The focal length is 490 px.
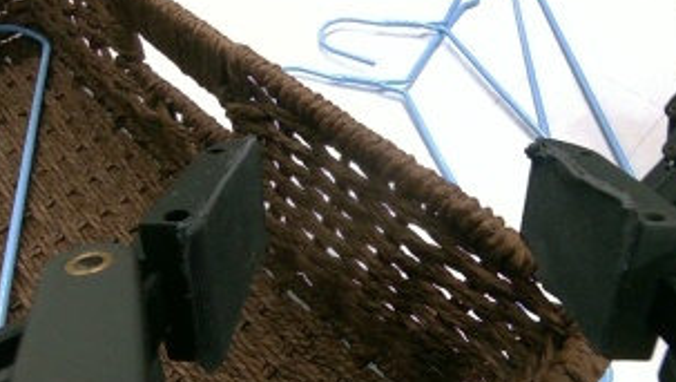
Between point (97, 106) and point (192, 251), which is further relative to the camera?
point (97, 106)

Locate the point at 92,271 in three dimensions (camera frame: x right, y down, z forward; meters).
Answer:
(-0.038, 0.013, 0.076)

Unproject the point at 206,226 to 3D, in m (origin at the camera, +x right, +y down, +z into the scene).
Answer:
(-0.022, 0.006, 0.082)

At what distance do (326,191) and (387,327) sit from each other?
0.059m

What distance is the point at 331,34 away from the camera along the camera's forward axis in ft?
1.251

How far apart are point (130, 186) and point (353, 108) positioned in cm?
14.6

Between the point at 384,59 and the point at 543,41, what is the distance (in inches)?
5.42

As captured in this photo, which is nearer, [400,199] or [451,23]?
[400,199]

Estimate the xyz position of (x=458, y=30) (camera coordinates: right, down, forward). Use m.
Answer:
(0.099, -0.131, 0.397)

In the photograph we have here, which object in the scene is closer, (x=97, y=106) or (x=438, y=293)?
(x=438, y=293)

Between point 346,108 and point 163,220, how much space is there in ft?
0.844

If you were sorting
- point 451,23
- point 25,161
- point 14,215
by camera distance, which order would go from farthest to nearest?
point 451,23, point 25,161, point 14,215

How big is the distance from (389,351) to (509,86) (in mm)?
235

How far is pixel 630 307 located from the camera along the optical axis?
7.6cm

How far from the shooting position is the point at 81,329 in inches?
2.53

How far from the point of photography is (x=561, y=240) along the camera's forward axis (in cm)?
9.4

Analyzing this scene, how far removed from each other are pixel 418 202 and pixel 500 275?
0.031 meters

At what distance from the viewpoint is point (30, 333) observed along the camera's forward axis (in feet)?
0.209

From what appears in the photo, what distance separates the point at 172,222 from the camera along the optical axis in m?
0.078

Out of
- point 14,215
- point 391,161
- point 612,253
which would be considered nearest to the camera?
point 612,253

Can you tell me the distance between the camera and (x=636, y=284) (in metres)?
0.075

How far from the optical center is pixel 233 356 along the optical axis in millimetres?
214

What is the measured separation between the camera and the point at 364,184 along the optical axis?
15.6cm
